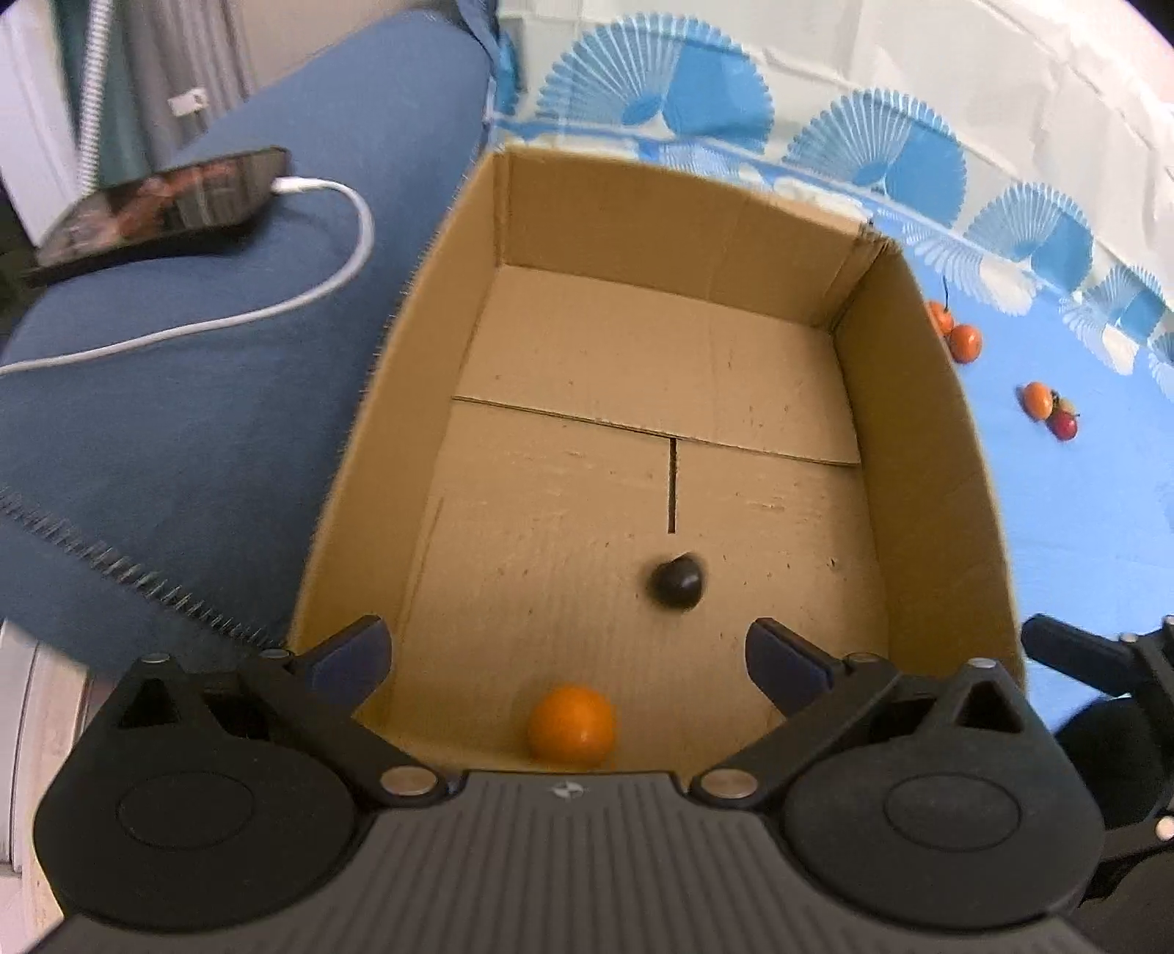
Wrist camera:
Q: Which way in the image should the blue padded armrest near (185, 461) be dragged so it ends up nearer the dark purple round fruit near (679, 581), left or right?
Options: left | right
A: right
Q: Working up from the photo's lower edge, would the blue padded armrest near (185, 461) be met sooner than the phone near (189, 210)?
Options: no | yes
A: yes
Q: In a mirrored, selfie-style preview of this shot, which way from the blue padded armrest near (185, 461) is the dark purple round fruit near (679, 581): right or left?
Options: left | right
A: left
